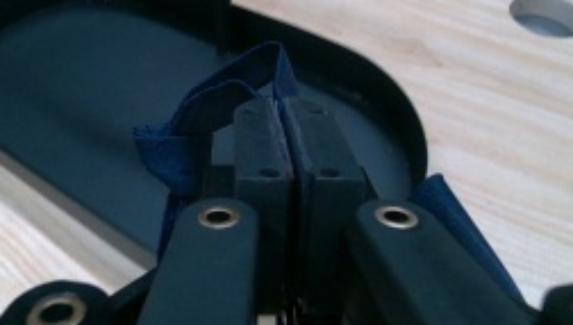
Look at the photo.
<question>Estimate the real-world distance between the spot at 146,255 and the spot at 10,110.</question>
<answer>Close to 0.148 m.</answer>
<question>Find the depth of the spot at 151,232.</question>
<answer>Estimated at 0.234 m.</answer>
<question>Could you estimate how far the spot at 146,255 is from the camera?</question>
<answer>Looks like 0.203 m.</answer>
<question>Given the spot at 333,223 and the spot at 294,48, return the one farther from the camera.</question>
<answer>The spot at 294,48.</answer>
